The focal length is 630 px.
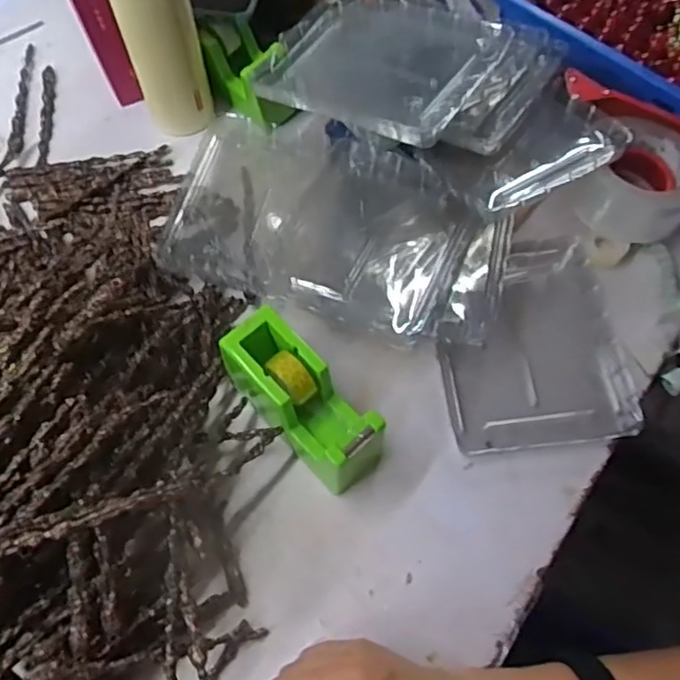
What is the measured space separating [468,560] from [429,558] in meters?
0.029

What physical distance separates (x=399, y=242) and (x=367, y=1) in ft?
0.749

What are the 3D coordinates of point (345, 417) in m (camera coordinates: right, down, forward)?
(0.004, 0.058, 0.475)

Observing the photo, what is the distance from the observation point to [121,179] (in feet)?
1.939

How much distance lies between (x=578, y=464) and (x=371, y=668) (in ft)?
0.739

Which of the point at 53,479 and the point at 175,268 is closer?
the point at 53,479

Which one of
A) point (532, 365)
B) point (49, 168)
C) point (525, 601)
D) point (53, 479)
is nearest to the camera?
point (53, 479)

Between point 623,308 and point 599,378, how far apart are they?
6.7cm

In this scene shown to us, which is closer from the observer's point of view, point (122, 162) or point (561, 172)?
point (561, 172)

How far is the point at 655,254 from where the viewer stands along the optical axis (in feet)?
1.853

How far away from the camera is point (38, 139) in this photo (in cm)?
61.5

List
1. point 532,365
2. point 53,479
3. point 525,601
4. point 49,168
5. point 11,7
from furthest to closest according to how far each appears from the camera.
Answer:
point 11,7, point 49,168, point 532,365, point 525,601, point 53,479

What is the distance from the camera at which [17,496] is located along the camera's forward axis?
366 mm

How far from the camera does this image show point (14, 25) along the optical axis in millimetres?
694

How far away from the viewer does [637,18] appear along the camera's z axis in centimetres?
63.6

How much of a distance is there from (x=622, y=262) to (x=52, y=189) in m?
0.526

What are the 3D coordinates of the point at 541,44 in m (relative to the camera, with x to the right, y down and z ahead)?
(0.183, -0.268, 0.572)

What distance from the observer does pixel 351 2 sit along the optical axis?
591 mm

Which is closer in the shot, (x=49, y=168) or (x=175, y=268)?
(x=175, y=268)

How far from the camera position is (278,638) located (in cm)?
44.0

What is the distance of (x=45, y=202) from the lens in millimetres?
584

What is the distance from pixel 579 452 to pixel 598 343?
0.321 ft

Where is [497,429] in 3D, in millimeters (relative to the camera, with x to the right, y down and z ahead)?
(125, 71, 500)
